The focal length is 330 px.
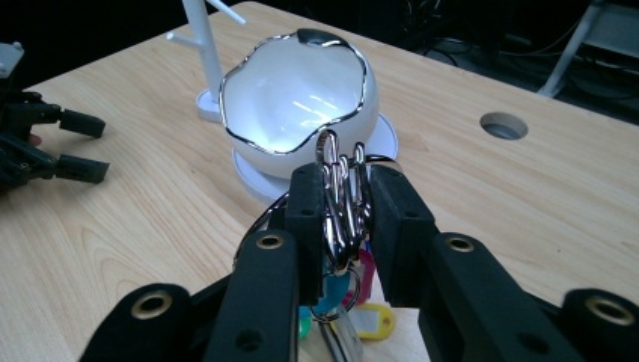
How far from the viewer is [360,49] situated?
0.497 meters

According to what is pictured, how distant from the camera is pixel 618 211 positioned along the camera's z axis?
280 millimetres

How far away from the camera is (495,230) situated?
0.273 metres

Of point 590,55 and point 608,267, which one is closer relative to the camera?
point 608,267

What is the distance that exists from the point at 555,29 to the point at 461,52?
0.459 m

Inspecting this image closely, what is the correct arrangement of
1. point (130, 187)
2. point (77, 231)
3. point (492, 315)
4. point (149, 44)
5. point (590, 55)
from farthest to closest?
point (590, 55) → point (149, 44) → point (130, 187) → point (77, 231) → point (492, 315)

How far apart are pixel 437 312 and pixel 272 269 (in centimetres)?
3.7

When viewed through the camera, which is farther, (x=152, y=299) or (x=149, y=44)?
(x=149, y=44)

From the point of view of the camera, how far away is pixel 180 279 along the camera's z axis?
0.844 ft

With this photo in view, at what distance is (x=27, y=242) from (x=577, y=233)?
472 millimetres

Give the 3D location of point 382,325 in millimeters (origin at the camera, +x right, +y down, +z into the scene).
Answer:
(42, 97, 219)

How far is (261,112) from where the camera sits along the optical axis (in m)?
0.272

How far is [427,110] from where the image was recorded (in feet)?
1.267

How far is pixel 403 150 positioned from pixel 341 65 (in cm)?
12.1

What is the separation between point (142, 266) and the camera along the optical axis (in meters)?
0.266

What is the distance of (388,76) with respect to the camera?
0.442m

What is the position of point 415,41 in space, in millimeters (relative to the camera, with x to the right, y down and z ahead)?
(499, -721, 1691)

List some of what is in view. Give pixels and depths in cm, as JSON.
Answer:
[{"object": "white bowl", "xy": [291, 91], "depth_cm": 27.3}]
